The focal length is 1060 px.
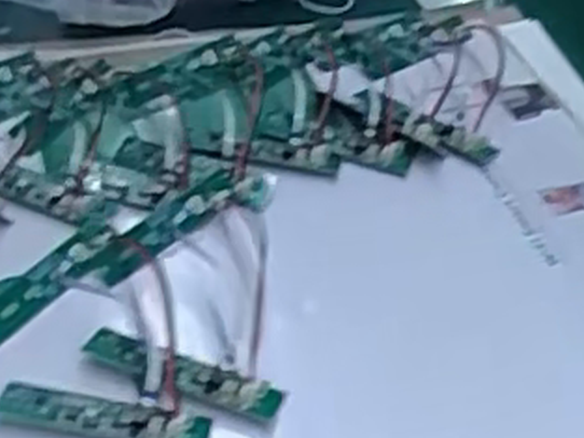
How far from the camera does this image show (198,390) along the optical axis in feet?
1.379

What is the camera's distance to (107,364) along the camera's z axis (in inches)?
16.92

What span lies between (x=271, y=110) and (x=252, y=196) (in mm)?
69

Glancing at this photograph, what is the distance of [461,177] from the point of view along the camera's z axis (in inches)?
21.54

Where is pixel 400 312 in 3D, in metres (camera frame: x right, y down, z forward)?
(0.047, 0.041, 0.472)

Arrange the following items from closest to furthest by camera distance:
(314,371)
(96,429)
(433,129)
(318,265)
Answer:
(96,429), (314,371), (318,265), (433,129)

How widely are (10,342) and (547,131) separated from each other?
308mm

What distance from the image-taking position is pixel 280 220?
0.520 meters

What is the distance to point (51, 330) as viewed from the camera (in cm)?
44.2

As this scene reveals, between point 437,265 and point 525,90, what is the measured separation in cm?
16.1

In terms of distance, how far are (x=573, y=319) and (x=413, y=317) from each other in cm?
7.1

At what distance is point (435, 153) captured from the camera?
55.4 cm

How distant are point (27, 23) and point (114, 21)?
5.9cm

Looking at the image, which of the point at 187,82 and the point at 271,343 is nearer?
the point at 271,343

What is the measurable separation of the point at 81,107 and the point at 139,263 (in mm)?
118

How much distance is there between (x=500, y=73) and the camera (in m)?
0.602

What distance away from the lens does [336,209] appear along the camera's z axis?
52.7cm

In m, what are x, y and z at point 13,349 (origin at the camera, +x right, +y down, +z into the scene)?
(-0.114, 0.053, 0.436)

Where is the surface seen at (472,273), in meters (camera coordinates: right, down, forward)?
(0.083, 0.025, 0.492)

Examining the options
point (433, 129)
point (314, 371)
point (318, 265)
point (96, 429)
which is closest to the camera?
point (96, 429)

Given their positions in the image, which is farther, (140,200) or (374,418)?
(140,200)

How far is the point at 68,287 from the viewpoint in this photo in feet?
1.488
